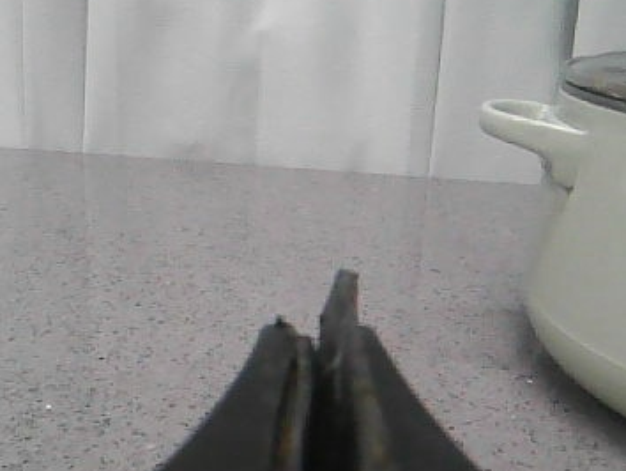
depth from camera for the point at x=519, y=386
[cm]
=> Approximately 39.8 centimeters.
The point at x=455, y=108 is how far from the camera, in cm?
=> The depth is 77.0 centimeters.
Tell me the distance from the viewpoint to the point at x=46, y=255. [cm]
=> The point at x=46, y=255 sits about 53.2 centimeters away.
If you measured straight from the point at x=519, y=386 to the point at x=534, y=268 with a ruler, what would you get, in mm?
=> Straight line: 54 millimeters.
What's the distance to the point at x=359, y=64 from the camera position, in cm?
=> The point at x=359, y=64 sits about 76.4 centimeters away.
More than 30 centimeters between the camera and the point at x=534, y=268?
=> yes
